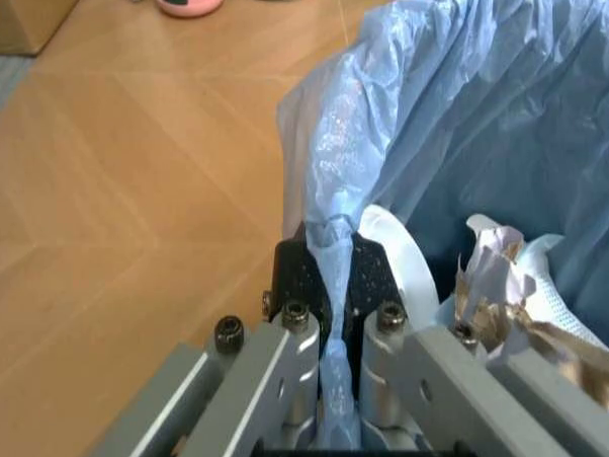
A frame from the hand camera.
Q: What's the camera's distance to the blue bag at 331,232?
A: About 0.101 meters.
Q: So how far away from us is the surface at 487,193 in this picture?
A: About 0.197 meters.
Q: Is the surface at 119,54 nearer the camera than the surface at 101,164, or is it the reverse?
A: The surface at 101,164.
Q: Is it more than 0.1 meters from the camera to the surface at 603,73?
A: Yes.
